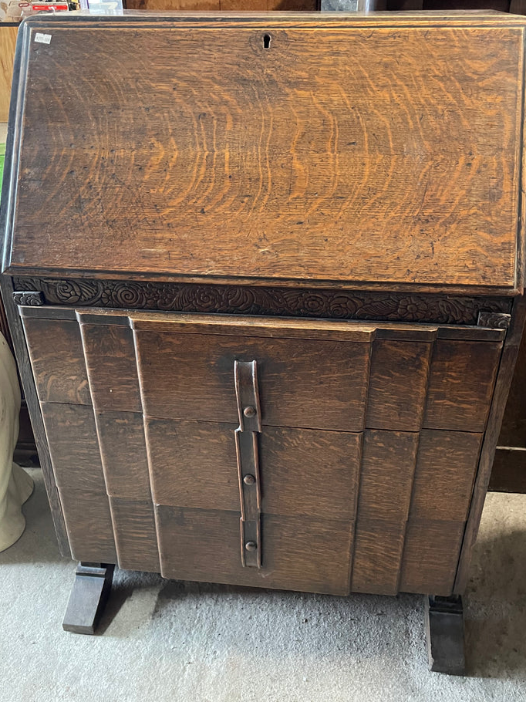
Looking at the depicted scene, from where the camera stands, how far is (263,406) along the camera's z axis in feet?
3.61

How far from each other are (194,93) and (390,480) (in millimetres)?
771

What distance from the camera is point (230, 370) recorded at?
1.07 m

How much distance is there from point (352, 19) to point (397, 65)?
0.11 m

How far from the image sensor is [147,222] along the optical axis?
1010 mm

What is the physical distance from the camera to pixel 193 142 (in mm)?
1011

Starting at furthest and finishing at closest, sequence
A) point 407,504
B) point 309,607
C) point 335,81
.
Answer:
point 309,607, point 407,504, point 335,81

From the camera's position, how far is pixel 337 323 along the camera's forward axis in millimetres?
1004

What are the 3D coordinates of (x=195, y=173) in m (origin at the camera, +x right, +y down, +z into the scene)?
(-0.11, -0.29, 1.01)

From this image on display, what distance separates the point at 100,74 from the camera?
103 cm

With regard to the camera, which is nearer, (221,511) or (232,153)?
(232,153)

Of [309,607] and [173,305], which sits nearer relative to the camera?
[173,305]

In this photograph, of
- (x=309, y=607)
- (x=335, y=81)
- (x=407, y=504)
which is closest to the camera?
(x=335, y=81)

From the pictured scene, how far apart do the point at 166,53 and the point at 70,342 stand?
20.7 inches

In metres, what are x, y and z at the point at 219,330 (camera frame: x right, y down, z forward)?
(-0.07, -0.03, 1.03)

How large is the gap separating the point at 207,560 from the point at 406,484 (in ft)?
1.55

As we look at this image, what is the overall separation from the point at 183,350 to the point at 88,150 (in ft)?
1.23

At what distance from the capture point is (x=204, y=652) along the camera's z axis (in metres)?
1.37

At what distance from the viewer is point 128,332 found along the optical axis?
1.07 m

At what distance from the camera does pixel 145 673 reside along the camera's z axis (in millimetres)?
1331

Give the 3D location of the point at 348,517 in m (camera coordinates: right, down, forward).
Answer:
(0.17, 0.32, 1.20)

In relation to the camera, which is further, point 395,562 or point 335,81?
point 395,562

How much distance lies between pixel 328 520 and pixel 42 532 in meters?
0.86
